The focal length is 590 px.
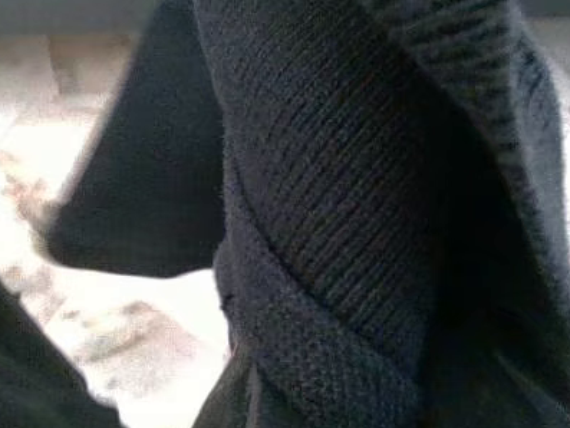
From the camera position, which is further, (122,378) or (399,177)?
(122,378)

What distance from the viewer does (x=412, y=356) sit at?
0.062m

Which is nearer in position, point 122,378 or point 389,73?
point 389,73

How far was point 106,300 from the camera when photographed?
0.907 meters

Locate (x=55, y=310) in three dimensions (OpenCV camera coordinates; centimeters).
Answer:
(-35.3, 15.0, 89.5)

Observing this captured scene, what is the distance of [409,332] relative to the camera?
0.061 m

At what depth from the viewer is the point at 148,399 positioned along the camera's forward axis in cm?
81.0

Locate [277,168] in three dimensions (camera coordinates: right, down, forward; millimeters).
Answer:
(-1, -5, 62)

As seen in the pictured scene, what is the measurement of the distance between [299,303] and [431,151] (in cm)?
2.1

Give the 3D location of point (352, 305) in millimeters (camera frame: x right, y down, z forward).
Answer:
(7, 9, 60)

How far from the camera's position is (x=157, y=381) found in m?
0.826

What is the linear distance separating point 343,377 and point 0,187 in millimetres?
1122

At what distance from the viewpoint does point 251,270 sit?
0.063 meters

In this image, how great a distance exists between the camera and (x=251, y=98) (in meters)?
0.064

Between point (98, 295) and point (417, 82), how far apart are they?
91.8 centimetres

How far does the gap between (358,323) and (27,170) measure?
1.130 meters

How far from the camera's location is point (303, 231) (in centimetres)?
6.1

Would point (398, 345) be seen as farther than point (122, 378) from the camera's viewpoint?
No

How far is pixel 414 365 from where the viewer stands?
6.2 cm

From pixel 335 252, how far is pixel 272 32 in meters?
0.024
